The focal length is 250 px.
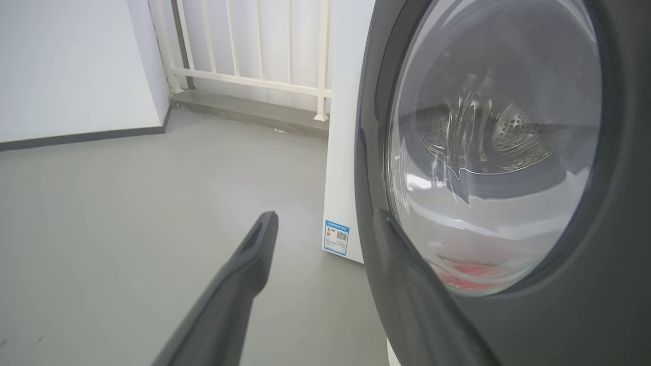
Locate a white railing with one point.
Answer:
(260, 47)

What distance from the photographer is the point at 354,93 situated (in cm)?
45.4

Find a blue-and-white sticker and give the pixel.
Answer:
(335, 237)
